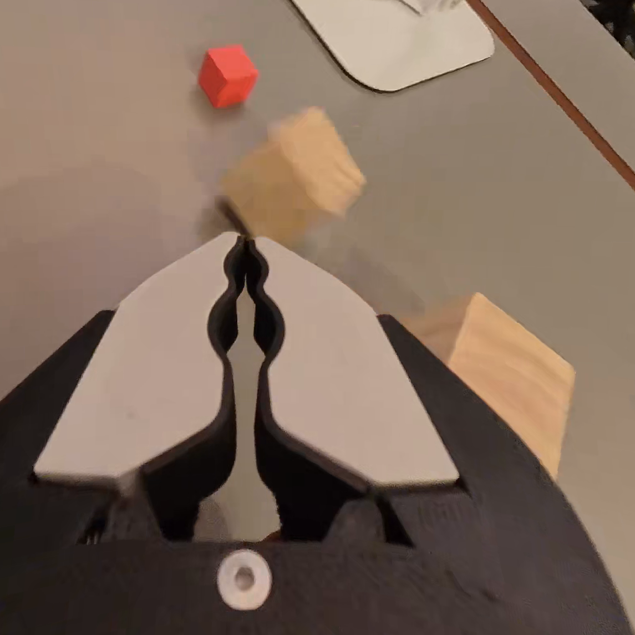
farther from viewpoint the spot at (485, 239) vs the spot at (204, 98)	The spot at (485, 239).
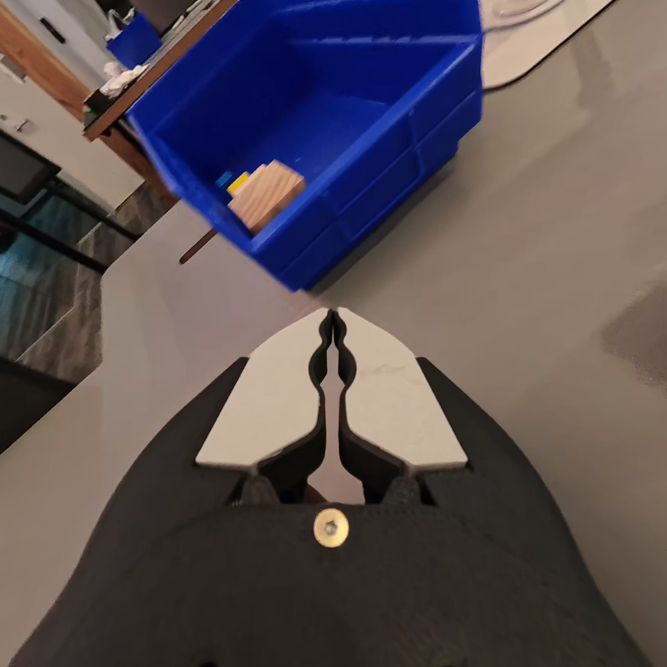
farther from viewpoint the spot at (95, 289) vs the spot at (243, 387)	The spot at (95, 289).
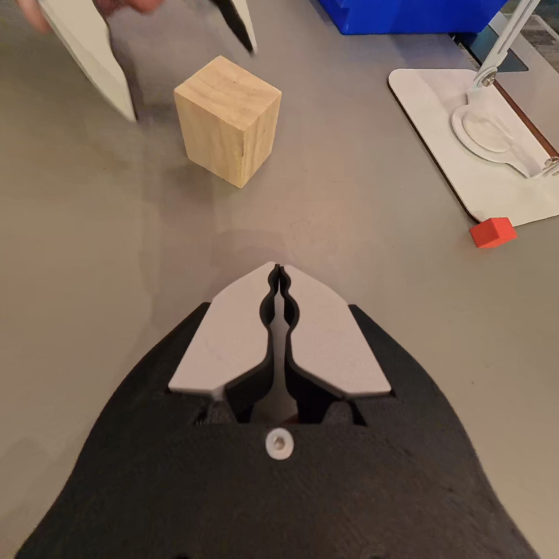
farther from viewpoint the spot at (203, 279) vs the spot at (114, 132)	The spot at (114, 132).
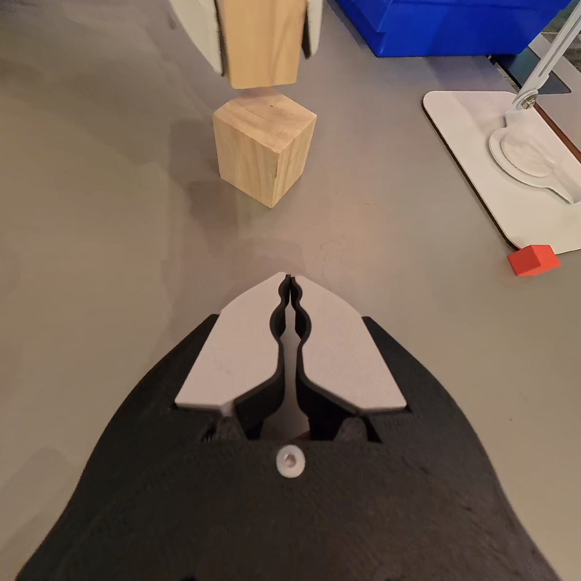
farther from viewpoint the spot at (342, 302) vs the spot at (151, 75)	The spot at (151, 75).
